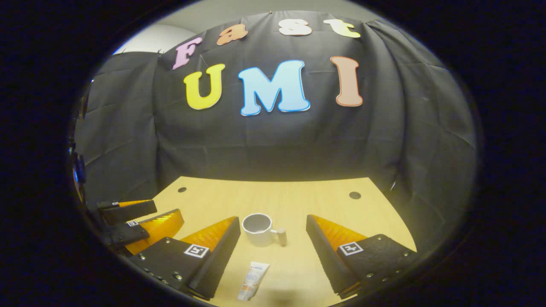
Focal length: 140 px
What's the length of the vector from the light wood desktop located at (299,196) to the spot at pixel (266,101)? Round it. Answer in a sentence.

That's roughly 0.51m.

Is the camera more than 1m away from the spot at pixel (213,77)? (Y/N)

N

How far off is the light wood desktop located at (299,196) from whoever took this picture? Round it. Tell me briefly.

Depth: 0.54m.

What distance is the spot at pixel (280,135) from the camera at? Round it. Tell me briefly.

Somewhere near 0.66m.

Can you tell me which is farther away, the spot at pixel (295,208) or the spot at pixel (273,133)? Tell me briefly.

Farther: the spot at pixel (273,133)

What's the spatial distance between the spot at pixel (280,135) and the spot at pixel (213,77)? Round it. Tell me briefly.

0.53m

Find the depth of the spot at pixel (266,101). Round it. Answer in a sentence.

That's 0.60m.

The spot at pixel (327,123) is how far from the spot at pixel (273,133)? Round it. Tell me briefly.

Looks like 0.27m.

